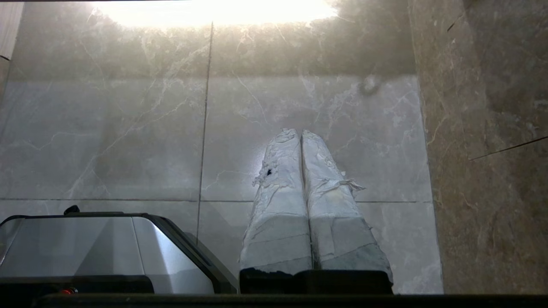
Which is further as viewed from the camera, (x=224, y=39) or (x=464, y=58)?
(x=224, y=39)

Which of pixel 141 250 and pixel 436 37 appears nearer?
pixel 141 250

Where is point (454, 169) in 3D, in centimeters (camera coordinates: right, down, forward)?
(37.3, 3.2, 56.8)

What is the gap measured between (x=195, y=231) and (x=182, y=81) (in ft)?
1.267

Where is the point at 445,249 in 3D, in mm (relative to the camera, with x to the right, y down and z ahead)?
(376, 207, 598)

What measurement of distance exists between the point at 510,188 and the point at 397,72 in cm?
39.7

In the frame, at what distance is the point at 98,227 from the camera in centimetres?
41.8

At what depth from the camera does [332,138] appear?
2.242ft

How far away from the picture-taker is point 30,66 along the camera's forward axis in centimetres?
75.8

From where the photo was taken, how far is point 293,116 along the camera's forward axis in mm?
701

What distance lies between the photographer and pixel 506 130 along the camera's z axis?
1.436 ft

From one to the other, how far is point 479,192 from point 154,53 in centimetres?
81.9

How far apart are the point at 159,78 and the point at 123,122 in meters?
0.146

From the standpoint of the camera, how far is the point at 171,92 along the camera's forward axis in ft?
2.381

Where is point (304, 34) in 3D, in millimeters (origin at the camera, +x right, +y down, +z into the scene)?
(85, -327, 758)

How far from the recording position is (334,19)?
768 millimetres

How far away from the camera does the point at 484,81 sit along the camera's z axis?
1.583 feet

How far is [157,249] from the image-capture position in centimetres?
41.0

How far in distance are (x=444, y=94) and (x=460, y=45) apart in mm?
99

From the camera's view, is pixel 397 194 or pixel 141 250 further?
pixel 397 194

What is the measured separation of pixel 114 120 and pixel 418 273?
0.814m
